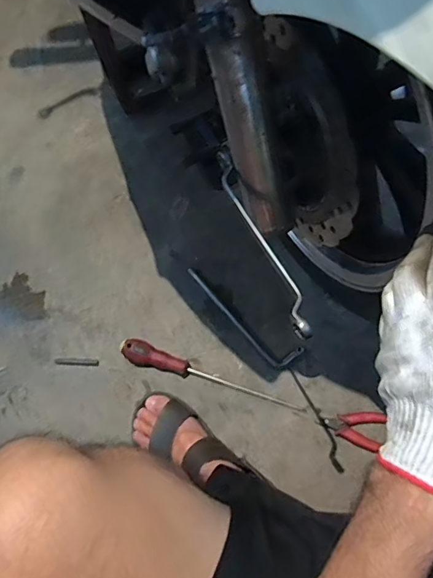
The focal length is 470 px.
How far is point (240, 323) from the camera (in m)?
0.81
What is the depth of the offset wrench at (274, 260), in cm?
39.8
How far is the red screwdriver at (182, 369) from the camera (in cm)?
75.5
